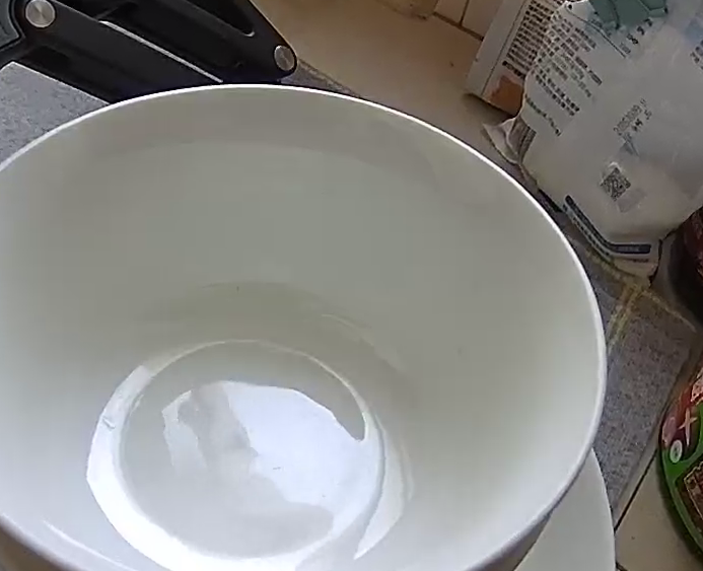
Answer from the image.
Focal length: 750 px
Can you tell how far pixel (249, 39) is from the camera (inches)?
7.3 inches
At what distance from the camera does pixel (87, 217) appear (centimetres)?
13.2 centimetres
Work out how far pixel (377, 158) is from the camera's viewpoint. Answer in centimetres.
14.3 centimetres
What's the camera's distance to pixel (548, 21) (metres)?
0.343 metres
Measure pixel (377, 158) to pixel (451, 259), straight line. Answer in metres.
0.024 metres
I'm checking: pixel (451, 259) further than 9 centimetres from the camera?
yes
